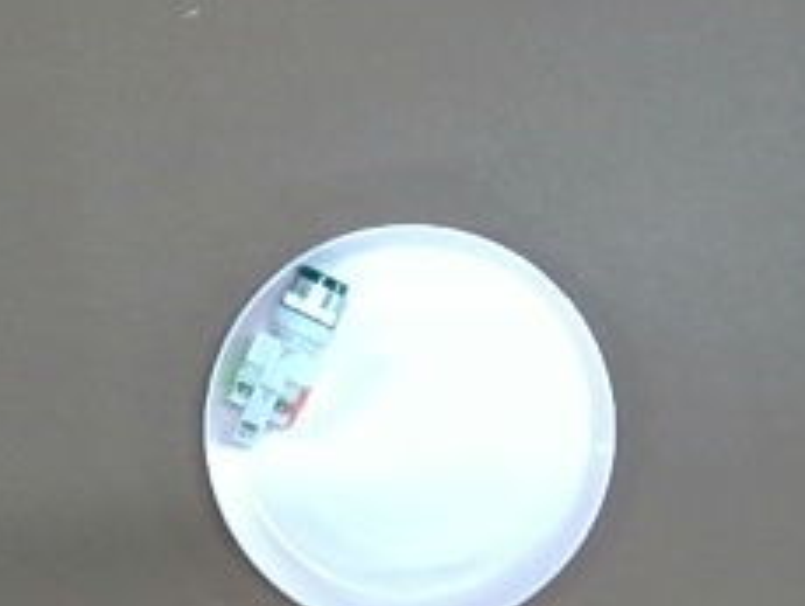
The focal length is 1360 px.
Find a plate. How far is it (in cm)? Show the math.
Location: (435, 485)
Endpoints: (204, 430), (614, 430)
Apparent size = 614 − 204 = 410 px
True size ≈ 18.4 cm
Depth = focal length × true size ÷ apparent size = 1360 × 18.4 ÷ 410 = 61.0 cm
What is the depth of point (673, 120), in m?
0.609
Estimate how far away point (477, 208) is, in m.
0.614
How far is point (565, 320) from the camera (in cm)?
60.8
